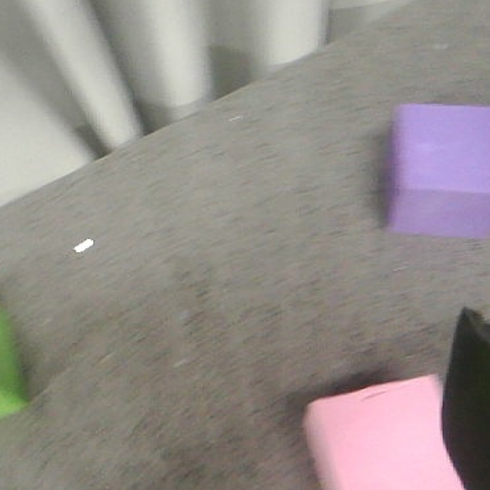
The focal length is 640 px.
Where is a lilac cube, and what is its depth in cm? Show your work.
Position in the image: (452, 188)
Edges: (450, 235), (456, 105)
Size in the image = √((456 - 450)² + (235 - 105)²) = 130 px
Actual size ≈ 7.8 cm
Distance from the camera = focal length · actual size / size in the image = 640 · 7.8 / 130 = 38.4 cm
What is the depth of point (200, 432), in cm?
36.7
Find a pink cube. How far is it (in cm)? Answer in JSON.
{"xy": [385, 470], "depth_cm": 29.5}
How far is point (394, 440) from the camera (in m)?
0.30
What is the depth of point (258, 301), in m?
0.40
